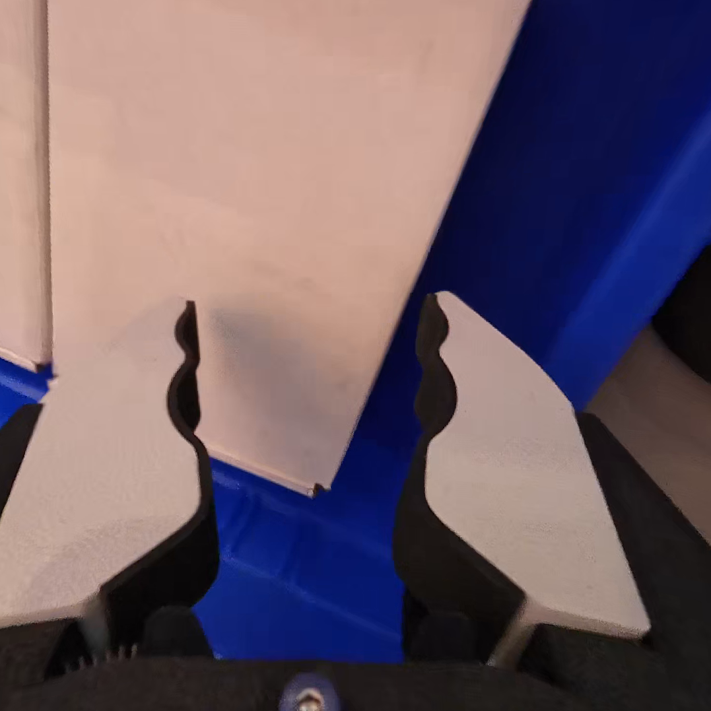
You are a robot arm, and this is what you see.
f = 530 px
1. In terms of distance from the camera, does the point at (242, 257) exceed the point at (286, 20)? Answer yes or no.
Yes
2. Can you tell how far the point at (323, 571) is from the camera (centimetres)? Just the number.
18.0
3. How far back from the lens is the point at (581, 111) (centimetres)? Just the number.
15.2
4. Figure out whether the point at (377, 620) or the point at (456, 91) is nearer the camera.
point at (456, 91)
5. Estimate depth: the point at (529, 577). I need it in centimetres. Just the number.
6.8
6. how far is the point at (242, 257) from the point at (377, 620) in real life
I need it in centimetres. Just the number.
12.2
